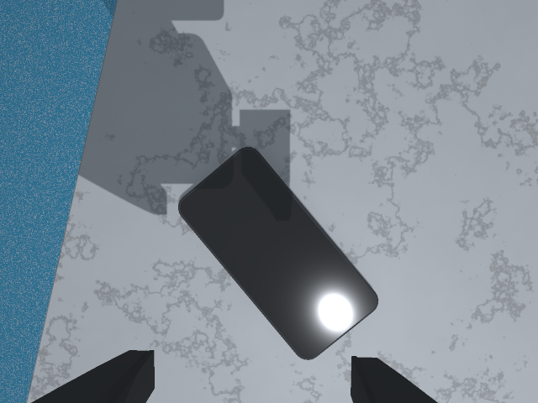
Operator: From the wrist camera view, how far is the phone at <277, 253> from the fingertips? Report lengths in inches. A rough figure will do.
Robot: 5 in.
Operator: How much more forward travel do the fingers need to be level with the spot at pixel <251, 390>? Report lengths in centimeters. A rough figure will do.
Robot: 12 cm.
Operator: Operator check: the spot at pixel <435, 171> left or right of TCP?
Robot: Right.
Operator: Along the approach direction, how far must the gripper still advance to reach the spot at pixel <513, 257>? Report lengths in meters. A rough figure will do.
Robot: 0.13 m.
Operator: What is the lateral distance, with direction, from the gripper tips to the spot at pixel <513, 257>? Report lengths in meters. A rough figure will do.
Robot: Right: 0.18 m.
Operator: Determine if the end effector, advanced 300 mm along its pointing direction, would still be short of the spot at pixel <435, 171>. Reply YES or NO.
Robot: NO.
